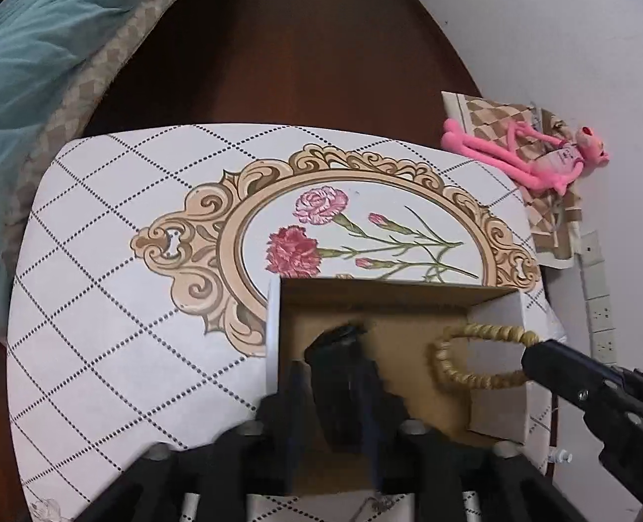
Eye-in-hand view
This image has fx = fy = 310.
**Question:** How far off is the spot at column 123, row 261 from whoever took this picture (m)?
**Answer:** Around 0.214 meters

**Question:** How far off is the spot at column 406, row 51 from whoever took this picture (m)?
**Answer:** Around 1.142 meters

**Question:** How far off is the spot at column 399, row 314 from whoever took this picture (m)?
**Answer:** Around 0.236 meters

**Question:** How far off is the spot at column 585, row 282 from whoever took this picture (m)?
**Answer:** Around 0.599 meters

